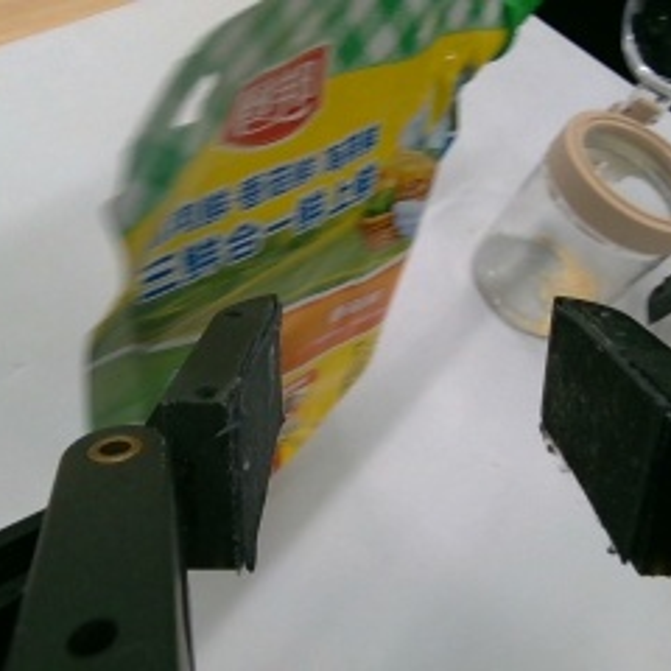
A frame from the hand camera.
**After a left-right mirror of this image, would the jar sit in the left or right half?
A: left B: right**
A

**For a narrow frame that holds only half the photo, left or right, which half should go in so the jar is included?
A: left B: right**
B

